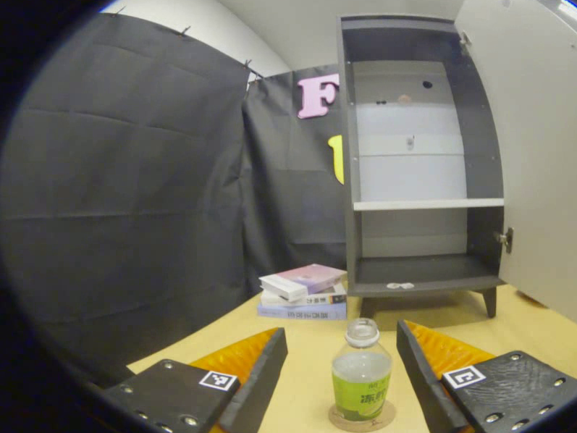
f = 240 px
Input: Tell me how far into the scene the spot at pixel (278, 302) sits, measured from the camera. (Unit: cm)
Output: That's 63.0 cm.
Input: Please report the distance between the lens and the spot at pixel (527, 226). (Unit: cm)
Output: 25.2 cm, roughly.
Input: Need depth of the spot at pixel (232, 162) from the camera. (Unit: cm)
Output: About 121.4 cm from the camera.
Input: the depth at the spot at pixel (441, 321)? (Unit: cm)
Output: It's about 43.1 cm away.
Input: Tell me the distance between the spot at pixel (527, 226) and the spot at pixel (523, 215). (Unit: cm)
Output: Close to 3.0 cm.
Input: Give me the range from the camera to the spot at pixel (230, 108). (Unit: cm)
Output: I'd estimate 121.4 cm.
